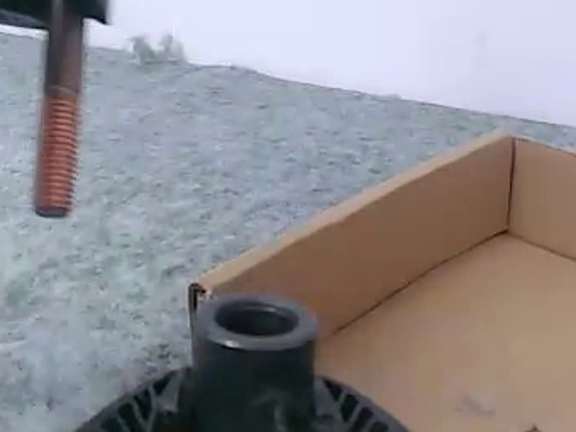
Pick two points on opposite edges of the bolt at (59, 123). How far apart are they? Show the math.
Real size: about 4.7 cm
Endpoints: (51, 216), (70, 7)
Size in pixels = sqrt((70 - 51)^2 + (216 - 7)^2) = 210 px
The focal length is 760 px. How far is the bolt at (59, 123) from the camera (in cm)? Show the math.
Distance = focal length * real size / size in pixels = 760 * 4.7 / 210 = 17.0 cm
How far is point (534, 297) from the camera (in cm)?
25.5
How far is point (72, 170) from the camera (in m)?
0.172
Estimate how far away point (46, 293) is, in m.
0.261
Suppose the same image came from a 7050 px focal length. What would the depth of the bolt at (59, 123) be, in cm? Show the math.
Distance = focal length * real size / size in pixels = 7050 * 4.7 / 210 = 157.8 cm
